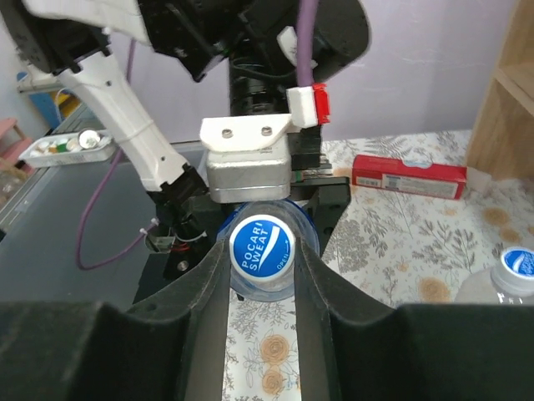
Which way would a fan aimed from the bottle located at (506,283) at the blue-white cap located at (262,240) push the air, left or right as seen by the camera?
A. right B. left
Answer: B. left
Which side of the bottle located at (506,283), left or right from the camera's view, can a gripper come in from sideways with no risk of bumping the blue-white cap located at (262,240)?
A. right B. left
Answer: A. right
